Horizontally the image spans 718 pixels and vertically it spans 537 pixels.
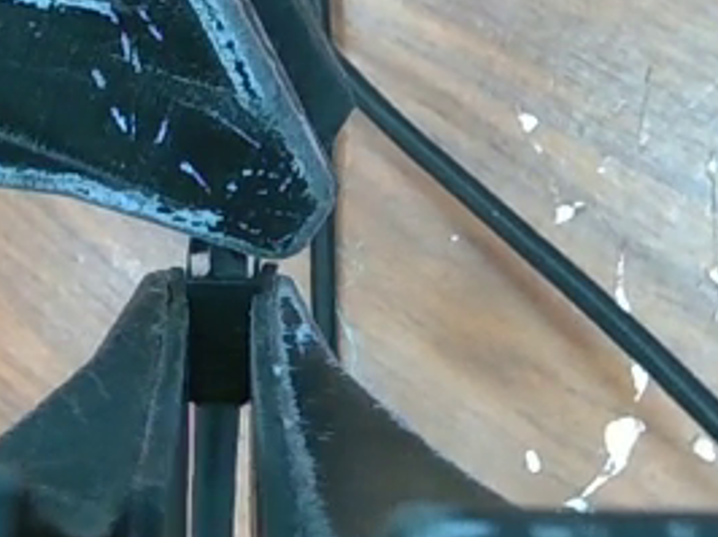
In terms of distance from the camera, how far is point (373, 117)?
28.0 cm

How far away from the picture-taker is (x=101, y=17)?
0.320 feet

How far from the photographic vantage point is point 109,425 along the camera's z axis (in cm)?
9.3

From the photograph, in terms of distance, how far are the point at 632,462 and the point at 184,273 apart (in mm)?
178

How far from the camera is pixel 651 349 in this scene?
0.889ft

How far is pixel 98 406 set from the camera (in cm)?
9.7

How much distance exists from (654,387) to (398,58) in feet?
0.36

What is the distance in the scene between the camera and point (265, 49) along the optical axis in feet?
0.34

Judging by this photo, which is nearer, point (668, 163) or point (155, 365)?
point (155, 365)

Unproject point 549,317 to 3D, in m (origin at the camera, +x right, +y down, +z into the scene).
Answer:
(0.049, 0.012, 0.289)

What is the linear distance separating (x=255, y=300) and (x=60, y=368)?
195 millimetres

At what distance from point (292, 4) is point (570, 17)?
173mm

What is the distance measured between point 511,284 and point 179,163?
19.0 cm

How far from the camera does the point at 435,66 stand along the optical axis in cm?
29.1

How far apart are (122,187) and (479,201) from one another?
17.0 centimetres

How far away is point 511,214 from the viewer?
274 mm

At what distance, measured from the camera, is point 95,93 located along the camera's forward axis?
103mm

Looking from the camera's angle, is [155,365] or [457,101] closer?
[155,365]

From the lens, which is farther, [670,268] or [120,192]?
[670,268]

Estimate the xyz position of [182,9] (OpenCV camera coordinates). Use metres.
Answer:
(-0.017, -0.024, 0.097)

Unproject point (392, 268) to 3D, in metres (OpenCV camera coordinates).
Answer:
(0.009, 0.000, 0.295)
